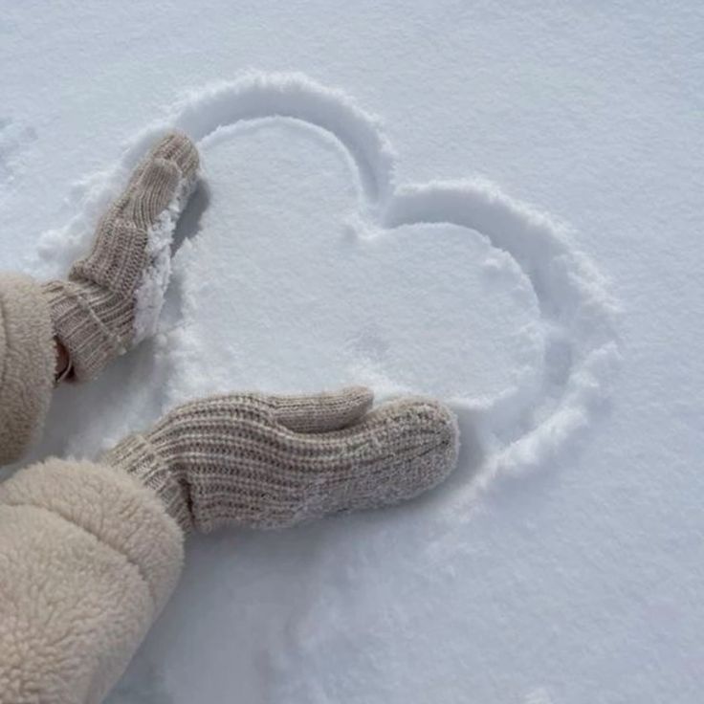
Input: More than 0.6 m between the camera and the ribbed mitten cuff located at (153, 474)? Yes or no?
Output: Yes.
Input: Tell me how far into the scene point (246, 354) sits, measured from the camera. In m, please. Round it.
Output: 1.01 m or so.
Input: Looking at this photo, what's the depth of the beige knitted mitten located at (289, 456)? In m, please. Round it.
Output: The camera is 0.93 m from the beige knitted mitten located at (289, 456).
